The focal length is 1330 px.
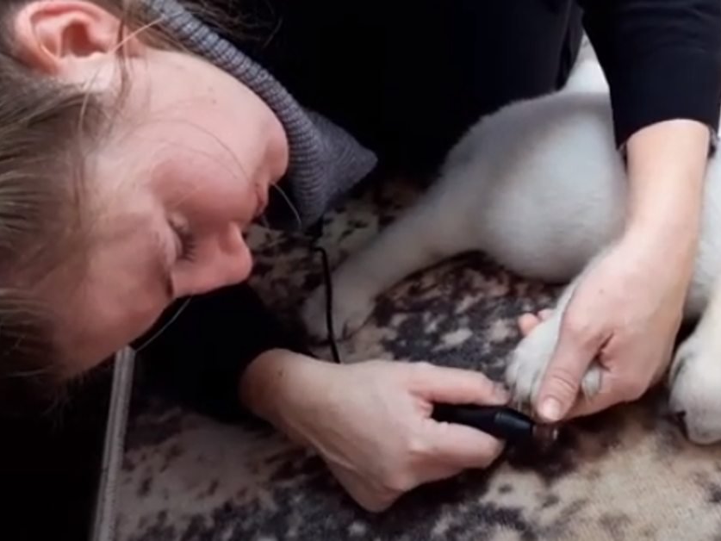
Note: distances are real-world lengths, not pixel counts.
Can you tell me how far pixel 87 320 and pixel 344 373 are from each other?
25cm

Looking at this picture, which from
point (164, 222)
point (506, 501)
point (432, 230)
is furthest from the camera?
point (432, 230)

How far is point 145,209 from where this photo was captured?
30.4 inches

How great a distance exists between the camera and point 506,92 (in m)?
1.26

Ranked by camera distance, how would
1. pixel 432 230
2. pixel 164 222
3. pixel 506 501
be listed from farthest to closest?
pixel 432 230, pixel 506 501, pixel 164 222

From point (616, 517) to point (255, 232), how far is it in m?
0.53

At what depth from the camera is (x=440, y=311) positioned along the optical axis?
3.63 feet

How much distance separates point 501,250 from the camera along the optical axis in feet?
3.58

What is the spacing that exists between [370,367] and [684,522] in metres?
0.25

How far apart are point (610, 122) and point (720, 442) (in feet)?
0.91

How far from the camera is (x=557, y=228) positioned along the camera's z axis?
1.05 metres

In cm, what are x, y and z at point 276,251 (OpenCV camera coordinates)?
(-8, -2, 127)

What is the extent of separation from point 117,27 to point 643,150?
375 mm

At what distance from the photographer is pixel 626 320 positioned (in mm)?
868

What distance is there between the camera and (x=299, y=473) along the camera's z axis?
3.43 feet

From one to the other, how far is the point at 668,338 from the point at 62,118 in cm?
43

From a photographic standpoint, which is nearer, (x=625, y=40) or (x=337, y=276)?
(x=625, y=40)

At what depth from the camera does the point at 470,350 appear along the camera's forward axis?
41.5 inches

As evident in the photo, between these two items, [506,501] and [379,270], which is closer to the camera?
[506,501]

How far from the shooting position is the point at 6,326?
0.77 m

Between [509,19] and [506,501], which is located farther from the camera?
[509,19]

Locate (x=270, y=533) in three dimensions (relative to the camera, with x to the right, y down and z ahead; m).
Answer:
(-0.07, 0.20, 1.01)

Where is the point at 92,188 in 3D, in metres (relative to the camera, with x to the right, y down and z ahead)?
(-0.15, -0.05, 0.76)
